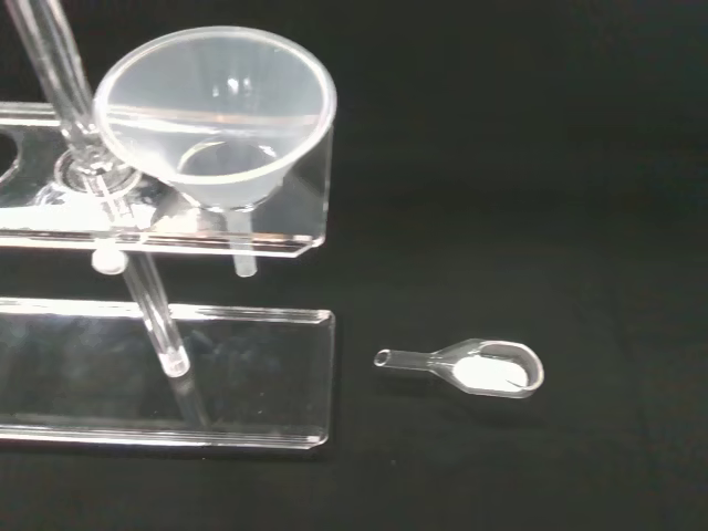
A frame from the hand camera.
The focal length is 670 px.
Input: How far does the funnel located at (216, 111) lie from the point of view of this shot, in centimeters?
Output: Its depth is about 30.0 centimeters.
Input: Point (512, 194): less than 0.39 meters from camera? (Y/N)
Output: N.
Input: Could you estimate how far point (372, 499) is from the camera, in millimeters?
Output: It's 390 millimeters away.
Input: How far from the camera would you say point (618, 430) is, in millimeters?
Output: Its depth is about 422 millimeters.
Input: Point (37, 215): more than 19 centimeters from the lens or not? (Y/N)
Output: Y.
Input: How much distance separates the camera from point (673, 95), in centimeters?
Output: Maybe 61.9 centimeters.
